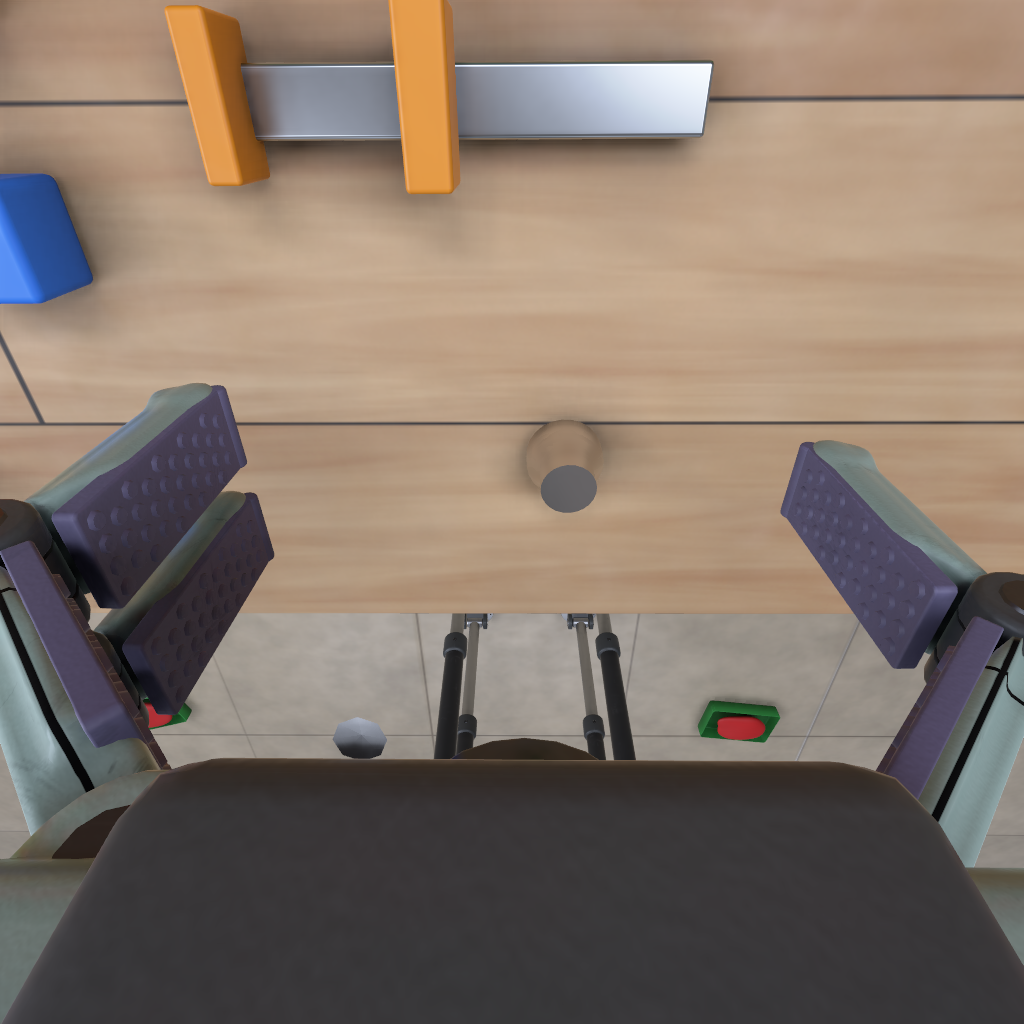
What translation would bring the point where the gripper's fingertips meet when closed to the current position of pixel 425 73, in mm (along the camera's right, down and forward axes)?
(-31, -140, 66)

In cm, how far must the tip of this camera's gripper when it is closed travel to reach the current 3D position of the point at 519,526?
24.4

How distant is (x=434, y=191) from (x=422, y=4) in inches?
2.08

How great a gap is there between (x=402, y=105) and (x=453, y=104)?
0.076 ft

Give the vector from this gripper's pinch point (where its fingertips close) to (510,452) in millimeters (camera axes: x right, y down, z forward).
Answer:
(-3, -27, 213)

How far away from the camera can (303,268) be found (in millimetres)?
289

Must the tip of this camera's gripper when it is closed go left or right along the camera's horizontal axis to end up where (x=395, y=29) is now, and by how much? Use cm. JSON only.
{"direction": "left", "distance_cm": 4.0}

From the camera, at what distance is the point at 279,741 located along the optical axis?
1906 millimetres

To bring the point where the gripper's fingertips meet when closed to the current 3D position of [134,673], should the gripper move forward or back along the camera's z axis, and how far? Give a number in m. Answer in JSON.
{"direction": "back", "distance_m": 0.027}

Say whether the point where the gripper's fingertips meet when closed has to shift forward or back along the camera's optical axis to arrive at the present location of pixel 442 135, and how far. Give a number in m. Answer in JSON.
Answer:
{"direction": "forward", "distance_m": 0.076}

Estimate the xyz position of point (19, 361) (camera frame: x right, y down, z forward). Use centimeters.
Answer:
(-26.6, -8.1, 31.7)

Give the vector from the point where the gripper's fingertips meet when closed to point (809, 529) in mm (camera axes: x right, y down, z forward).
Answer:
(60, 12, -10)

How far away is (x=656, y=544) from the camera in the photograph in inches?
15.08

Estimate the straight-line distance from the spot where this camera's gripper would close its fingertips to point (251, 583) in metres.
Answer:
0.066

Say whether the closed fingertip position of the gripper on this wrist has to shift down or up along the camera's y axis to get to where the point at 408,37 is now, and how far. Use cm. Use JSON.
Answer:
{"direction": "up", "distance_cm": 14.8}

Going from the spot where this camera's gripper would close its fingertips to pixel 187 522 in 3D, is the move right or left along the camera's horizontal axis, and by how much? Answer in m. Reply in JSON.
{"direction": "left", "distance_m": 0.061}

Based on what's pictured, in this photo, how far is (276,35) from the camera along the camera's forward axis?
0.239m

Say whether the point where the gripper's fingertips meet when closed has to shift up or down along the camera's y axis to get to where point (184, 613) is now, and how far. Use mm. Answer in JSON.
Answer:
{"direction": "down", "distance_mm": 26}

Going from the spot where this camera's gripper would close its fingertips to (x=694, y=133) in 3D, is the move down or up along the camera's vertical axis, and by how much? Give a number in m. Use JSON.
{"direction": "up", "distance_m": 0.148}

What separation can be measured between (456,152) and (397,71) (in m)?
0.035
